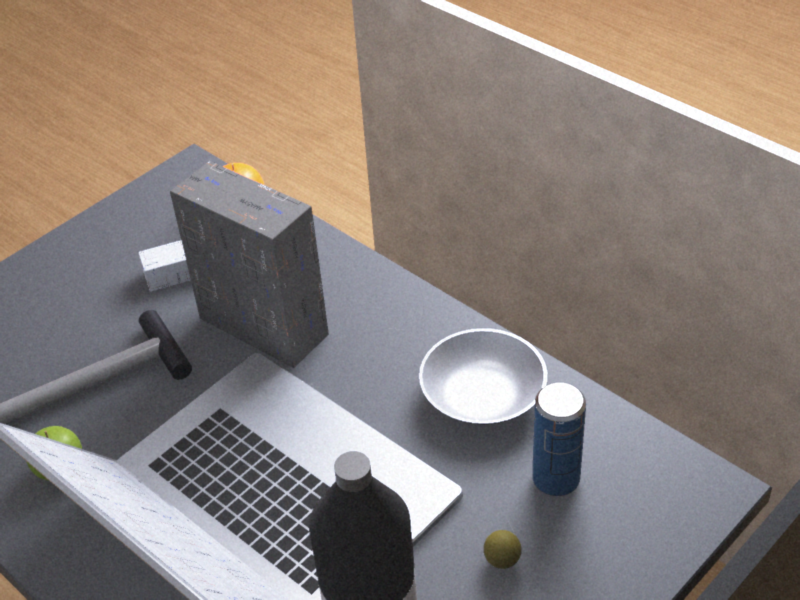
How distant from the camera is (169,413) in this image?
57.47 inches

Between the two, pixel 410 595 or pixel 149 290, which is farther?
pixel 149 290

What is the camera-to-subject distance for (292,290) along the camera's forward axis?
143.0cm

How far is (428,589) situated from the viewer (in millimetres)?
1266

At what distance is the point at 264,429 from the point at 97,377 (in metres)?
0.228

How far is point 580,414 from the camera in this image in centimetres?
125.5

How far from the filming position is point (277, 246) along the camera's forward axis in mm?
1368

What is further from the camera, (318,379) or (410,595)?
(318,379)

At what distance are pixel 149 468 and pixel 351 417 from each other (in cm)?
23.7

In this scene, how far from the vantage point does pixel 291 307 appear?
144.2 cm

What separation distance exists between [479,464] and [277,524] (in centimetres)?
23.7

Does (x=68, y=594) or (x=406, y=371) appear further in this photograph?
(x=406, y=371)

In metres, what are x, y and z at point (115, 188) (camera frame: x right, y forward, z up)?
(-0.691, 2.965, 0.271)

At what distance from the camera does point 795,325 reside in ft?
5.533

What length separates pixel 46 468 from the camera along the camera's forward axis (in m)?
1.172

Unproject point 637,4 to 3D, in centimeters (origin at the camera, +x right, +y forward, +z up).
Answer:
(67.0, 344.2, 83.3)

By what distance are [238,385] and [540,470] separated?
386 mm

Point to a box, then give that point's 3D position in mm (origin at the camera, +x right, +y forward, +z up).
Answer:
(252,261), at (-170, 1409, 44)

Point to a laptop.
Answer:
(235, 484)
